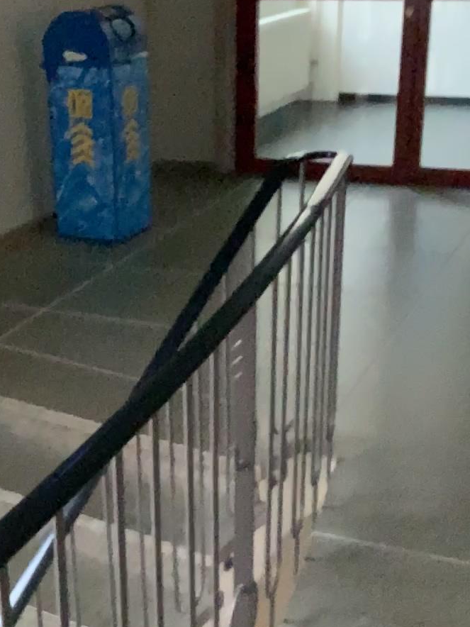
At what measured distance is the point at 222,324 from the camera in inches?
85.0

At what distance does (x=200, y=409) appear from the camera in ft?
8.89

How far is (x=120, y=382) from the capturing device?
4.04m

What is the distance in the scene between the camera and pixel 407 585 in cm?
282

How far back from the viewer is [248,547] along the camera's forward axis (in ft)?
7.57

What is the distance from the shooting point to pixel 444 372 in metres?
4.14

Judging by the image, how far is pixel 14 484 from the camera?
382cm
